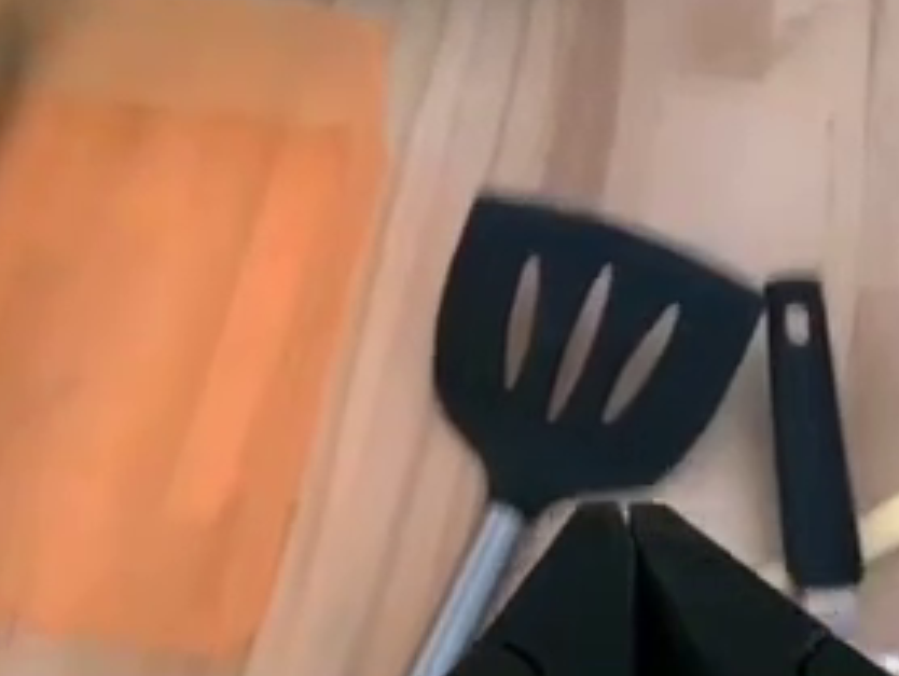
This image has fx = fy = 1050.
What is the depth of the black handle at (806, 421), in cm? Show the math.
Actual size ≈ 11.7 cm
Edges: (791, 278), (825, 587)
Size in the image = √((825 - 791)² + (587 - 278)²) = 311 px
Depth = focal length · actual size / size in the image = 1050 · 11.7 / 311 = 39.5 cm
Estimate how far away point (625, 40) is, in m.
0.498
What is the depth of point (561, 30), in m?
0.499
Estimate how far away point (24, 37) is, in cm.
45.1
